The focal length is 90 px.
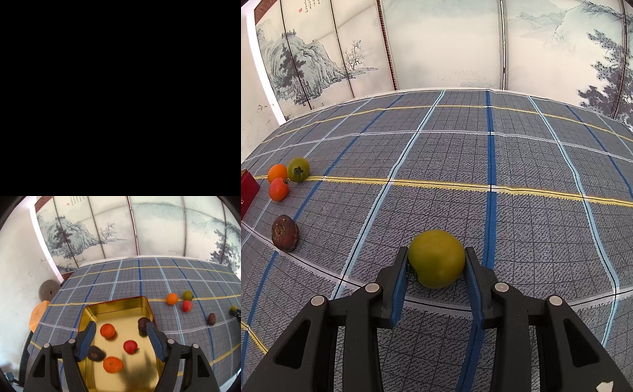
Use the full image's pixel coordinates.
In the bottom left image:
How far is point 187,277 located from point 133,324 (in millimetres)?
322

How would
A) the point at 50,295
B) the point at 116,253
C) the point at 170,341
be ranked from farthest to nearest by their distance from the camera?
the point at 50,295 > the point at 116,253 > the point at 170,341

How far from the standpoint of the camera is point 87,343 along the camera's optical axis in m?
0.075

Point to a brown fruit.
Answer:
(211,318)

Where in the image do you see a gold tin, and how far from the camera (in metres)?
(114, 307), 0.268 metres

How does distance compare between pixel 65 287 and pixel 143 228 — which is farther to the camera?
pixel 143 228

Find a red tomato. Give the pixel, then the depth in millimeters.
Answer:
(186,305), 216 millimeters

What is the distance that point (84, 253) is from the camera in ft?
3.724

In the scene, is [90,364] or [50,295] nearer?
[90,364]

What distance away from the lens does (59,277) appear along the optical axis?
1.515 metres

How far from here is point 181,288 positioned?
29.5 cm

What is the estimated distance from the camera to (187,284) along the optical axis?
0.304 meters

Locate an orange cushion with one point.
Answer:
[37, 313]

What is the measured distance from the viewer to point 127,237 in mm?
786

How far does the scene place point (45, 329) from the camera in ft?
0.908

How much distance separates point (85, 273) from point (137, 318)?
1.377ft

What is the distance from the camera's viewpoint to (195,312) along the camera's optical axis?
0.216 meters

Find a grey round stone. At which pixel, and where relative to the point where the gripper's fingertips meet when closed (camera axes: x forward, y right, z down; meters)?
(47, 290), offset (1.074, -1.236, -0.164)

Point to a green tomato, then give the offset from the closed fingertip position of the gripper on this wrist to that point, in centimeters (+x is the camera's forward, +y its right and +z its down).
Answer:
(188, 295), offset (10.4, 21.0, -4.2)

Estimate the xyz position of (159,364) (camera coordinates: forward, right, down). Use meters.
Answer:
(0.150, 0.083, 0.142)

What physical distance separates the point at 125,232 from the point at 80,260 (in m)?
0.821

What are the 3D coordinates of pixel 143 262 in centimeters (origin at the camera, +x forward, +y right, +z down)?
(47.4, 12.5, -19.5)

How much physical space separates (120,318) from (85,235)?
1.186 metres
